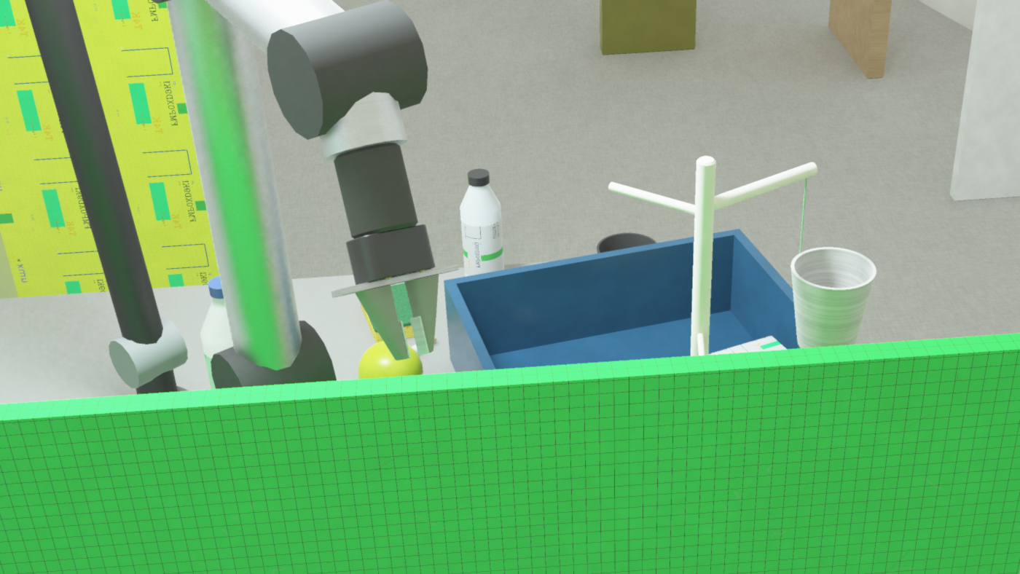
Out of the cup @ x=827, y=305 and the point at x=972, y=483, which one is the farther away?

the cup @ x=827, y=305

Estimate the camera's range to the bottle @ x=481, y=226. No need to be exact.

1.8 metres

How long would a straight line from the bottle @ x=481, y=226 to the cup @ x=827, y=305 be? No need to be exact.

0.7 metres

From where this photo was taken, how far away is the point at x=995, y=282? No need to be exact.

3.4 metres

